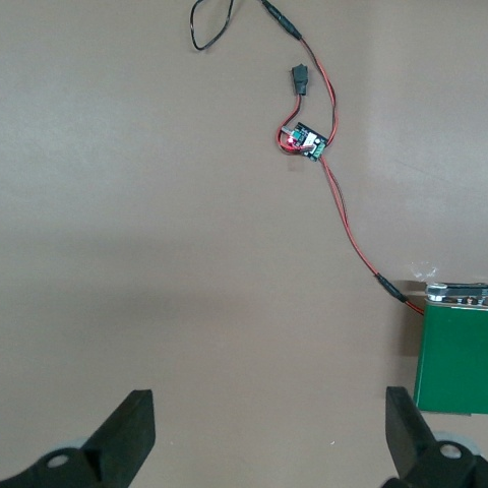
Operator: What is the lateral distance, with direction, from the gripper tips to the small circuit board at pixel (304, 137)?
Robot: The side-to-side move that centers the gripper on the small circuit board is 0.8 in to the right.
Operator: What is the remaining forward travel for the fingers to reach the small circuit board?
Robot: The fingertips would come level with the small circuit board after a forward move of 15.6 in.
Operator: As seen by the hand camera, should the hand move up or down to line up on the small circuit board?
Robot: To point straight at the small circuit board, the robot's hand shifts in its camera picture up.
